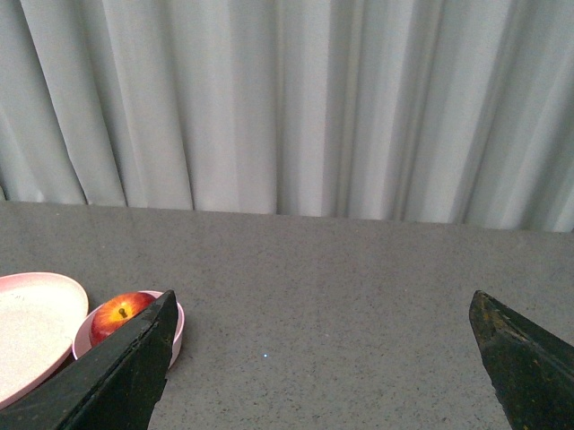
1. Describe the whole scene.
A dark grey, speckled surface stretches back to a pale grey curtain. On the left, a red and yellow fruit sits in a small pink bowl, next to a larger pale pink dish that is cut off by the edge of the photo. Two dark gripper fingers reach in from the lower left and right.
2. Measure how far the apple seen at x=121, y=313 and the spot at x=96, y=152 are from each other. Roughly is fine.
~418 millimetres
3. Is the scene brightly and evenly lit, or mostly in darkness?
Brightly and fairly evenly lit
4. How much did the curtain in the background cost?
The photo can't tell us that.
